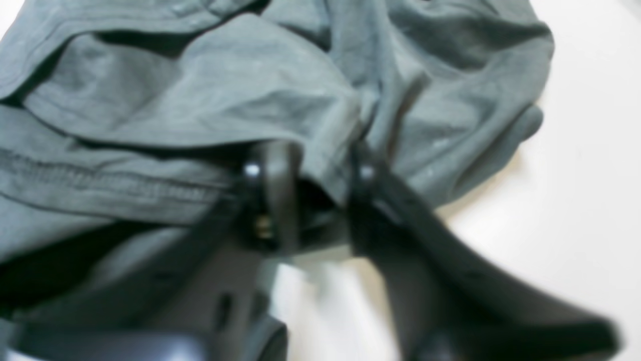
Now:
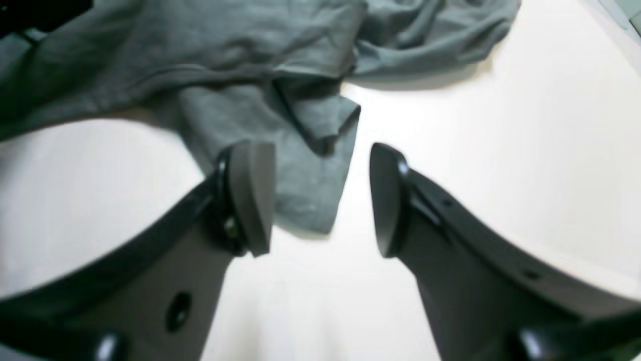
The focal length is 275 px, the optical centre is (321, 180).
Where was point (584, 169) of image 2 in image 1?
out of view
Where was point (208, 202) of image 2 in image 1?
on the gripper
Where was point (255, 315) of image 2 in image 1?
out of view
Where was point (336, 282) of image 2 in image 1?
out of view
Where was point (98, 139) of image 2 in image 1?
out of view
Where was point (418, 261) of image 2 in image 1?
on the gripper
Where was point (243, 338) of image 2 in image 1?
out of view
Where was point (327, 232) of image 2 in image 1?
out of view
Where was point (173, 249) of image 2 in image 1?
on the gripper
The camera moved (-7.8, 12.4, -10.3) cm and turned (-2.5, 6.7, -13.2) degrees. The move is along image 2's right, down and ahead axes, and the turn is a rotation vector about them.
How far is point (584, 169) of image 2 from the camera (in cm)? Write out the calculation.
Match in image 1: out of view, so can't triangulate
Depth by eye ≈ 30.0 cm
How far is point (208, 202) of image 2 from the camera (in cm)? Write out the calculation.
Match in image 1: it moves with the camera, so can't triangulate
Depth by eye ≈ 8.2 cm
